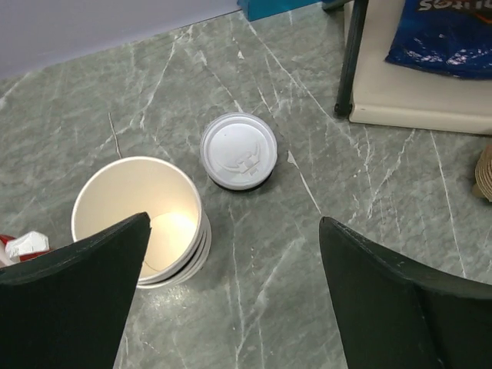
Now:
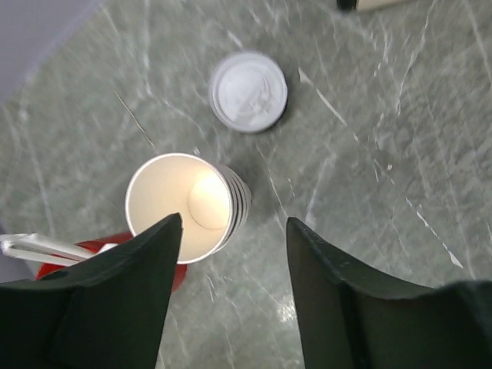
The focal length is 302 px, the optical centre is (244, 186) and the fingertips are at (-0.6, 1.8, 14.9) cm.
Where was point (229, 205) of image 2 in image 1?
[190, 242]
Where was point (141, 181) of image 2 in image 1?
[102, 181]
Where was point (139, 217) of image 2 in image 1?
[86, 223]
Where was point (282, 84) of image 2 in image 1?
[272, 154]
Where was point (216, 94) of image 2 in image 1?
[208, 142]
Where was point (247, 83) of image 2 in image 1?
[241, 141]
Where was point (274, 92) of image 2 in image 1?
[262, 159]
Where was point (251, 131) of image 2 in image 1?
[230, 187]
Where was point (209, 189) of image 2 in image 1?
[176, 221]
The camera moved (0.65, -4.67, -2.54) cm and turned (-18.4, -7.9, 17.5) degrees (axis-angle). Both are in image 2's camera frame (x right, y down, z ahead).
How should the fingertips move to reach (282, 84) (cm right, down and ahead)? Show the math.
Match in image 1: (272, 154)
Lens distortion: small
Without the rotation = (272, 154) rotated by (18.4, 7.9, -17.5) degrees = (291, 33)
Parallax in y = 33 - 84 = -51 px
Pixels from centre = 33 - 186 = -153 px
Depth = (focal length × move down - pixels from centre × move ahead) / parallax = (302 × (-4.67) - (-153) × (-2.54)) / (-51) = (-1410.34 - 388.62) / (-51) = -1798.96 / (-51) = 35.3 cm
Right of the camera = (x - centre x) × depth / focal length = (282 - 244) × 35.3 / 302 = 4.4 cm
Down from the camera = (y - centre y) × depth / focal length = (84 - 186) × 35.3 / 302 = -11.9 cm
Offset = (right, down, depth) - fingertips = (4.4, -11.9, 35.3) - (-0.6, 1.8, 14.9) = (5.0, -13.7, 20.4) cm
Would closing now pinch that exact spot? no
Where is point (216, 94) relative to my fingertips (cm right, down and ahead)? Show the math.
Match in image 1: (208, 142)
Lens distortion: small
Without the rotation = (208, 142) rotated by (18.4, 7.9, -17.5) degrees = (220, 45)
Parallax in y = 45 - 94 = -49 px
Pixels from centre = 45 - 186 = -141 px
Depth = (focal length × move down - pixels from centre × move ahead) / parallax = (302 × (-4.67) - (-141) × (-2.54)) / (-49) = (-1410.34 - 358.14) / (-49) = -1768.48 / (-49) = 36.1 cm
Right of the camera = (x - centre x) × depth / focal length = (216 - 244) × 36.1 / 302 = -3.3 cm
Down from the camera = (y - centre y) × depth / focal length = (94 - 186) × 36.1 / 302 = -11.0 cm
Offset = (right, down, depth) - fingertips = (-3.3, -11.0, 36.1) - (-0.6, 1.8, 14.9) = (-2.7, -12.8, 21.2) cm
Would closing now pinch that exact spot? no
